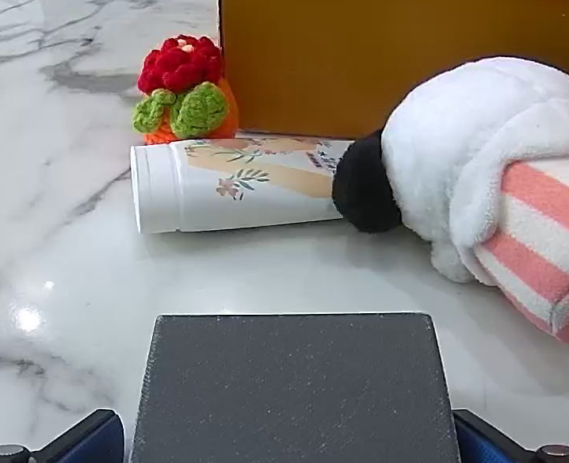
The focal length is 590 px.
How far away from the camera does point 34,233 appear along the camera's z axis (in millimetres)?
228

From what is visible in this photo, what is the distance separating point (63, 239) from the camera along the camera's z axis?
0.752 feet

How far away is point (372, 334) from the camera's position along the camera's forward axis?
5.22 inches

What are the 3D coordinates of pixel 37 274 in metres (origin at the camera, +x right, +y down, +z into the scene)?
(-0.093, 0.015, 0.211)

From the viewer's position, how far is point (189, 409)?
0.117 metres

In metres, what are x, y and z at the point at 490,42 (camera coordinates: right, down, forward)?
(0.086, -0.081, 0.230)

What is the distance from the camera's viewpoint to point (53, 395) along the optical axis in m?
0.169

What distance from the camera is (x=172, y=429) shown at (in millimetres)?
114

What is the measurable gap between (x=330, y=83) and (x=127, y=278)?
121 millimetres

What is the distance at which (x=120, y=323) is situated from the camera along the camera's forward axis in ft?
0.652

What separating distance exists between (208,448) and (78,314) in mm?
107

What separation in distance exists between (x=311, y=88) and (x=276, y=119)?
0.076 ft

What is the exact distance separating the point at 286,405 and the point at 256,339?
19 millimetres

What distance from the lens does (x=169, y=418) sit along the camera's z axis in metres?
0.116

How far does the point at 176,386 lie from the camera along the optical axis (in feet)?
0.401

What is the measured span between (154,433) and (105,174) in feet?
0.590

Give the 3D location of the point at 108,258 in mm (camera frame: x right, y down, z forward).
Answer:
(-69, 10, 225)
